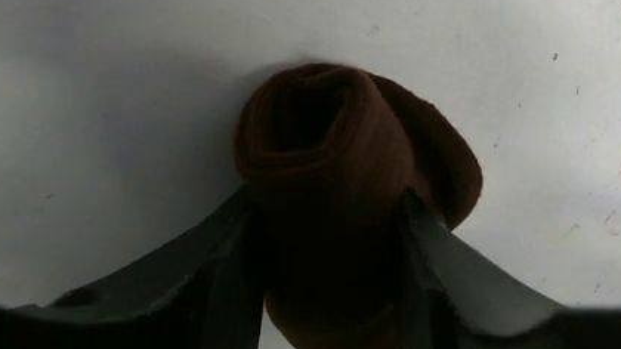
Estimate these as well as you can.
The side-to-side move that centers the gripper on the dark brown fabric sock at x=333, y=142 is 0.1 centimetres right.
